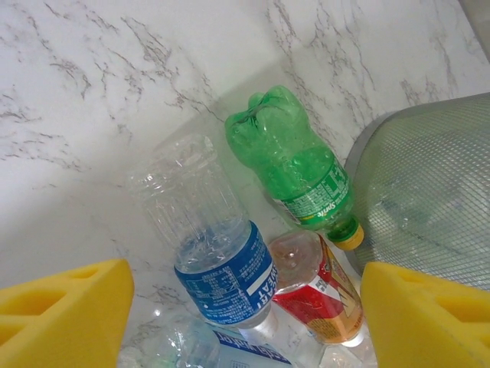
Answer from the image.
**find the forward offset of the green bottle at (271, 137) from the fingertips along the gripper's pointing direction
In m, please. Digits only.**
0.125

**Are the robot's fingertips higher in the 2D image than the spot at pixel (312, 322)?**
yes

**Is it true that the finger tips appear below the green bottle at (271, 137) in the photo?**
yes

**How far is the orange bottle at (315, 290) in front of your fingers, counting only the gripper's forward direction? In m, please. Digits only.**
0.085

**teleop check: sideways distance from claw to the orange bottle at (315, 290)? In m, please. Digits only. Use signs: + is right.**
0.050

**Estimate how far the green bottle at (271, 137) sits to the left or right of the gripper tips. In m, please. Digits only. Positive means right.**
0.015

